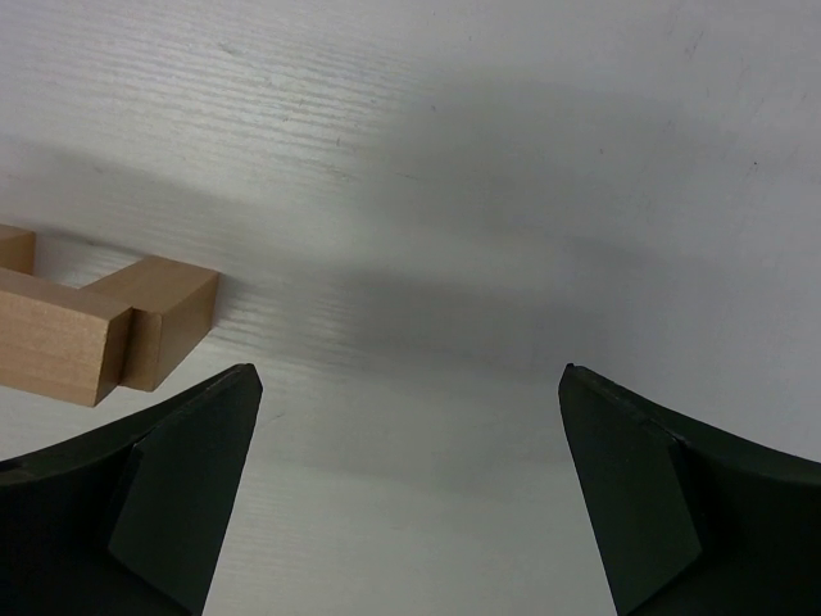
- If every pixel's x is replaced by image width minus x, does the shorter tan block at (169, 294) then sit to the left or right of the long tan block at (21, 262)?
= left
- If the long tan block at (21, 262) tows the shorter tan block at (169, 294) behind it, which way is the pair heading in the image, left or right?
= left
